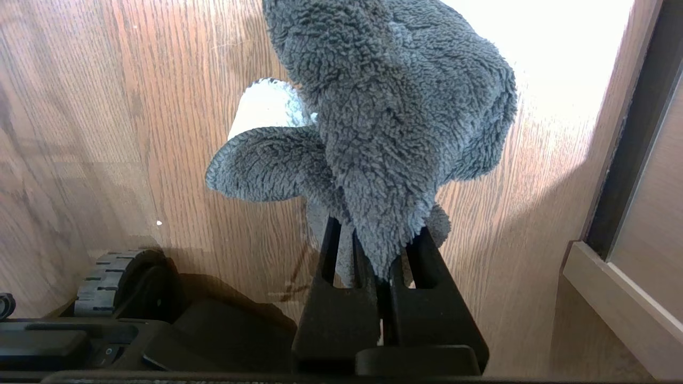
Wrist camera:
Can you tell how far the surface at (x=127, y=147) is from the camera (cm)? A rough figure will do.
roughly 46 centimeters

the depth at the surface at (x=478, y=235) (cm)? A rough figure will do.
roughly 50 centimeters

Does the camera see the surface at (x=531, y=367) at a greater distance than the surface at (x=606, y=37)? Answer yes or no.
yes

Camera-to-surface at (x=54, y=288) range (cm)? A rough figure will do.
roughly 57 centimeters

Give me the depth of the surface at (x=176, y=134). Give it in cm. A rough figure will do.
roughly 45 centimeters

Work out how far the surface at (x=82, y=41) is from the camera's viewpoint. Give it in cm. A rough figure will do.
roughly 41 centimeters

